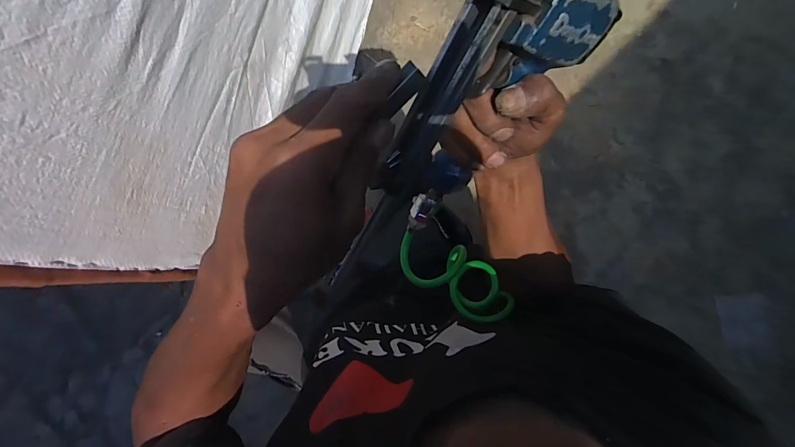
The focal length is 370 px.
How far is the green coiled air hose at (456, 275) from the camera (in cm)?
38.5
